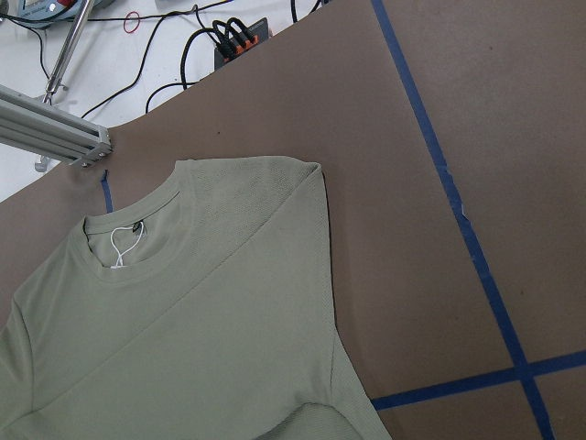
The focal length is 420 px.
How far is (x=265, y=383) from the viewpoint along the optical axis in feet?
1.370

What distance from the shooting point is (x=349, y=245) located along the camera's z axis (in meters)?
0.408

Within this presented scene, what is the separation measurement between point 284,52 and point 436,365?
35.8cm

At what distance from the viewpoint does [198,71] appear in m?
0.660

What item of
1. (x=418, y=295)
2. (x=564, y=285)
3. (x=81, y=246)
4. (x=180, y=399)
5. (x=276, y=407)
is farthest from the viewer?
(x=81, y=246)

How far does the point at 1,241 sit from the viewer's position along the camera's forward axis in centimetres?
64.9

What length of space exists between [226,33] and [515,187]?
0.408 meters

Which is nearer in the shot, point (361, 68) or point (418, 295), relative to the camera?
point (418, 295)

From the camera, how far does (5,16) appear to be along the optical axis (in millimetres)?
863

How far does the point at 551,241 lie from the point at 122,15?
0.783m

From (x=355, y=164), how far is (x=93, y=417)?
43.1 cm

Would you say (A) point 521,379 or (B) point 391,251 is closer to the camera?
(A) point 521,379

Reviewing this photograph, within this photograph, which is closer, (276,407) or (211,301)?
(276,407)

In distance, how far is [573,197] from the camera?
1.096ft

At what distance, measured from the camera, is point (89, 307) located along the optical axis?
54.4 cm

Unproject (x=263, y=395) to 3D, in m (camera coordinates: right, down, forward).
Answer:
(-0.030, 0.173, 0.415)

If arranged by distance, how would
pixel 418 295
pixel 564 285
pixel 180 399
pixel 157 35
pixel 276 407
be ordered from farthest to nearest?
pixel 157 35 → pixel 180 399 → pixel 276 407 → pixel 418 295 → pixel 564 285

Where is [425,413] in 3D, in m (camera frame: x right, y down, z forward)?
(0.110, 0.164, 0.355)

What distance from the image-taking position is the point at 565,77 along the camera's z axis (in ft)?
1.149

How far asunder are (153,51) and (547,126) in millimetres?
620

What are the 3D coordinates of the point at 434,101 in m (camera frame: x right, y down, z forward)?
(0.131, -0.109, 0.395)

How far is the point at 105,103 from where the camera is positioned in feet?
2.481

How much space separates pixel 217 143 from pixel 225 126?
0.022 m
